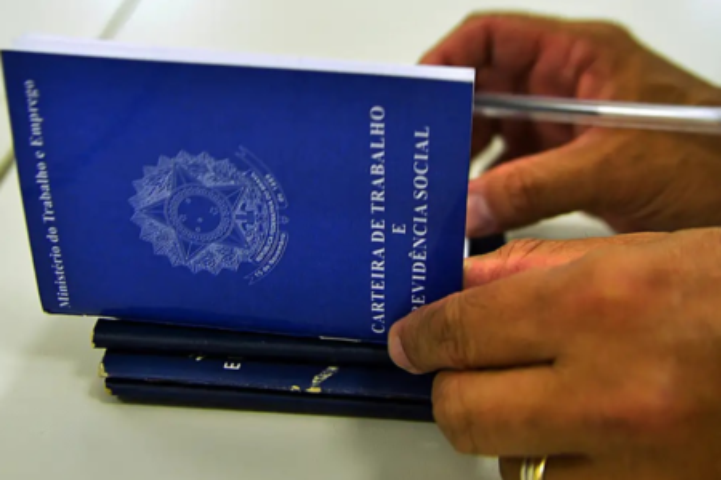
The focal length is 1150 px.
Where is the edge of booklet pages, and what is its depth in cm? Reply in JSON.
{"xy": [231, 60], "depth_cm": 31.2}
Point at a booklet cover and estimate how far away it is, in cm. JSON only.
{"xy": [268, 376], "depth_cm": 36.0}
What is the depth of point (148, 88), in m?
0.316
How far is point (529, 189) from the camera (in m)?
0.435
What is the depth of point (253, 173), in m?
0.327
